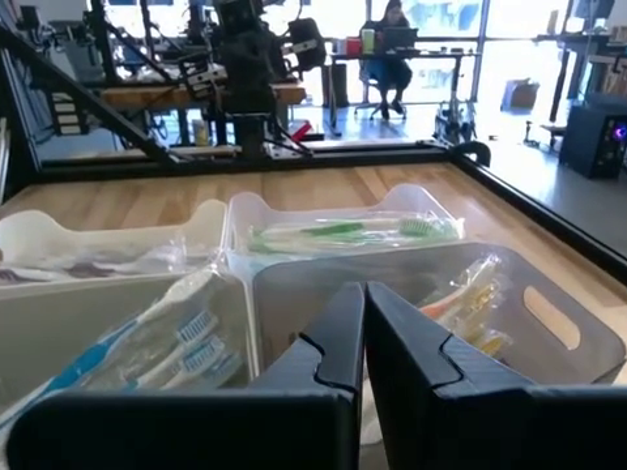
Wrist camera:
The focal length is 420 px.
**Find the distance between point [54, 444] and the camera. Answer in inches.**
It's 1.5 inches away.

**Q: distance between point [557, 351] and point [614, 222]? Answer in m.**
Roughly 2.699 metres in a straight line.

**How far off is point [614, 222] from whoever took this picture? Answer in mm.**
It's 2419 millimetres away.

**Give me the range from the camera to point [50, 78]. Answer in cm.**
Close to 64.7 centimetres.

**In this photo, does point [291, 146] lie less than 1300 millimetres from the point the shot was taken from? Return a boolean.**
True

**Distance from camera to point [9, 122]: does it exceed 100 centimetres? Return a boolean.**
False

